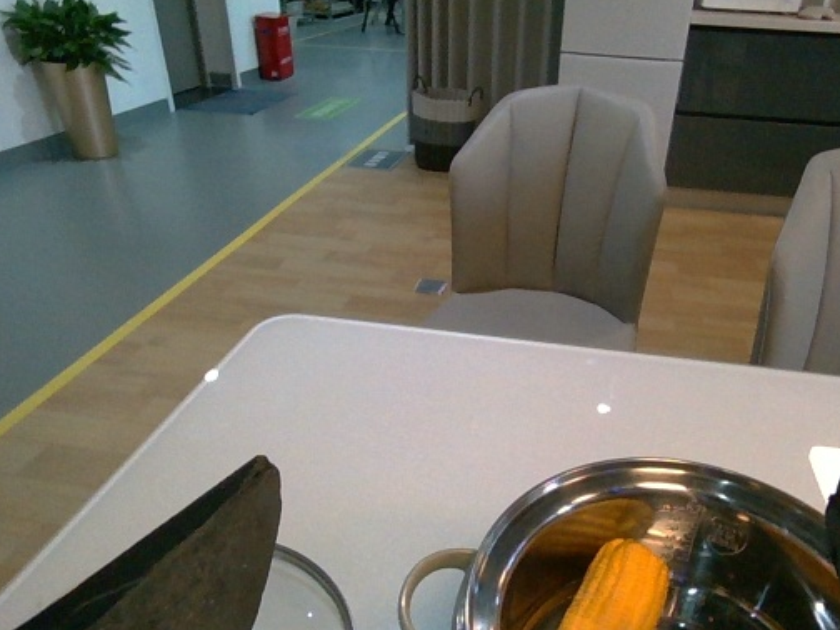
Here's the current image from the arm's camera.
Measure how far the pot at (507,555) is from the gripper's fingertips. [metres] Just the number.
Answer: 0.282
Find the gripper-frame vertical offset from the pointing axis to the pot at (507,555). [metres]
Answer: 0.215 down
